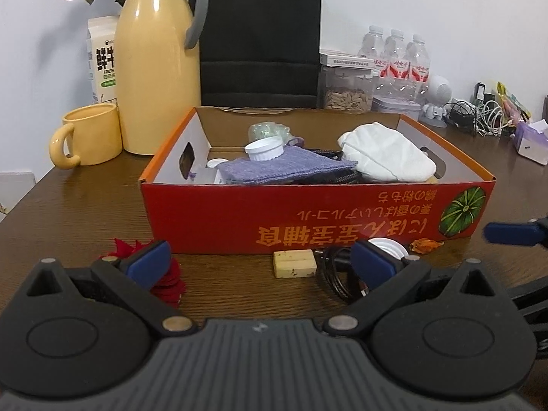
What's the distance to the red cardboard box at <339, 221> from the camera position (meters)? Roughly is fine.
0.22 meters
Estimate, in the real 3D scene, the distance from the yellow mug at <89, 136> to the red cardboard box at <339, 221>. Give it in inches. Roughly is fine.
14 inches
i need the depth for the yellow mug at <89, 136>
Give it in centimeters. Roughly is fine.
36 centimeters
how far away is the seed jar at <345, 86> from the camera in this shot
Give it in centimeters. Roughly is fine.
52 centimeters
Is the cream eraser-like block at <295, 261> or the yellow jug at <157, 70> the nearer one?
The cream eraser-like block
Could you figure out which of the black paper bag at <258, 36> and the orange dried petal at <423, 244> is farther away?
The black paper bag
